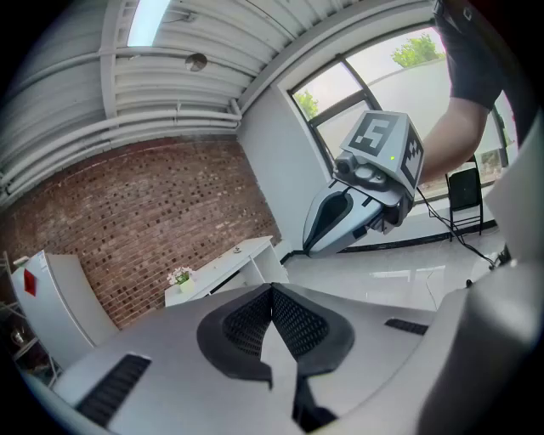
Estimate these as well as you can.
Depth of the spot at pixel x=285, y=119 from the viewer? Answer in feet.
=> Approximately 5.2 ft.
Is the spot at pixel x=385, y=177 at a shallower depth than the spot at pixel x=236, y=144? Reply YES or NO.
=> YES
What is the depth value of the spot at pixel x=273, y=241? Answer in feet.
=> Its depth is about 7.6 ft.
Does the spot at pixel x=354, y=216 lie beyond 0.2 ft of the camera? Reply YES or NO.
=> YES
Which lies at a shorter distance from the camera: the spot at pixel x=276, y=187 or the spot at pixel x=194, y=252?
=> Looks like the spot at pixel x=194, y=252.
